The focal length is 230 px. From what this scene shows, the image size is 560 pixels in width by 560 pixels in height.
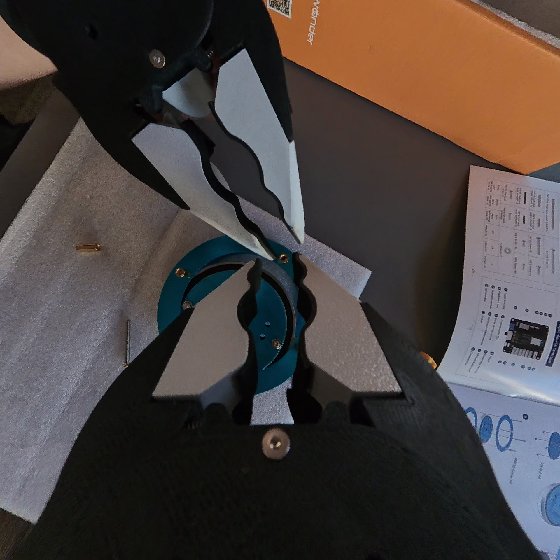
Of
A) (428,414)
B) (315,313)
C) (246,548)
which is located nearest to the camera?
(246,548)

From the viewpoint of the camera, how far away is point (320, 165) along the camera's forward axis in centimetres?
21.3

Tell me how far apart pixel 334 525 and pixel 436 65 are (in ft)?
0.83

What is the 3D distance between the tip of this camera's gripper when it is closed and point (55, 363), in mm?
198

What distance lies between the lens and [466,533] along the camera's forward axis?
3.9 cm

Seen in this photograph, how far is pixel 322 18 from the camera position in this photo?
16.9 centimetres

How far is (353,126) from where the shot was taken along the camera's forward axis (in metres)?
0.22

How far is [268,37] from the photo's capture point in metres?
0.10

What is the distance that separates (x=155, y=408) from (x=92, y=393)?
18.5 centimetres

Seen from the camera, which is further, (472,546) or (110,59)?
(110,59)

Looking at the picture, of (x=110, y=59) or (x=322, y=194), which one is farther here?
(x=322, y=194)

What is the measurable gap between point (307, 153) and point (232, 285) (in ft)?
0.54

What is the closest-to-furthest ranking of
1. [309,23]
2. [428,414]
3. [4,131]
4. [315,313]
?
[428,414] < [315,313] < [309,23] < [4,131]

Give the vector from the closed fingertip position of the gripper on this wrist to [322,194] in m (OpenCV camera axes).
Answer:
(0.040, -0.064, 0.060)

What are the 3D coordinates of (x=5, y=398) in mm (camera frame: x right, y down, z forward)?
(-215, 93, 185)

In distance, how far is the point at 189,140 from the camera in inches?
4.54

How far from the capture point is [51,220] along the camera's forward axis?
192mm

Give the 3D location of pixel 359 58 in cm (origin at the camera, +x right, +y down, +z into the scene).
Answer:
(6.3, -17.4, 18.5)

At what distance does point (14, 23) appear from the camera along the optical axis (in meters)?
0.14

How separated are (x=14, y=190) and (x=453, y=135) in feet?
1.25

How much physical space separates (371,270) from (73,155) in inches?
10.72

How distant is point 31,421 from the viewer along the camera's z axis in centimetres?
18.5

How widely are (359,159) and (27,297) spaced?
304 mm

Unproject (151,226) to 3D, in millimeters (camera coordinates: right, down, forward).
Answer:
(-108, -45, 198)

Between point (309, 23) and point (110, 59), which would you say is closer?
point (110, 59)

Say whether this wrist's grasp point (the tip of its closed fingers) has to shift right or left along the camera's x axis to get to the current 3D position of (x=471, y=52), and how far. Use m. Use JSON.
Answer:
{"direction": "right", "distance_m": 0.126}

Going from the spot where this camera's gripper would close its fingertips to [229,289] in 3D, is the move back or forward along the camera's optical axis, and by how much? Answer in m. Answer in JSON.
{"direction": "back", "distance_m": 0.049}
